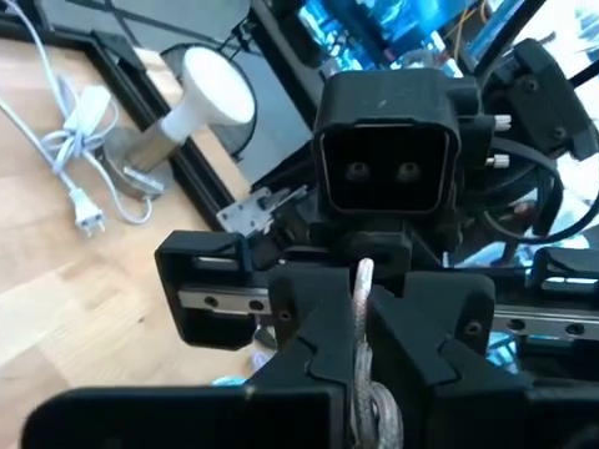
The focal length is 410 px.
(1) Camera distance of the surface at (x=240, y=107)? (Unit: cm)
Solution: I'd estimate 44.7 centimeters.
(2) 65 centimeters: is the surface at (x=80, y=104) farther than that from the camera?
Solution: No.
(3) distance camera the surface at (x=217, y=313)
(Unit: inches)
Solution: Approximately 7.7 inches.
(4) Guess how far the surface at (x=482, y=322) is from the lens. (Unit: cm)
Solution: Around 13.3 centimeters.
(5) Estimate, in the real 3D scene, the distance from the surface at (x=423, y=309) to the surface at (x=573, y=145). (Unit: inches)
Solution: Somewhere around 4.9 inches.
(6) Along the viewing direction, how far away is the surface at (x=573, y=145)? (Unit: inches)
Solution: I'd say 7.4 inches.
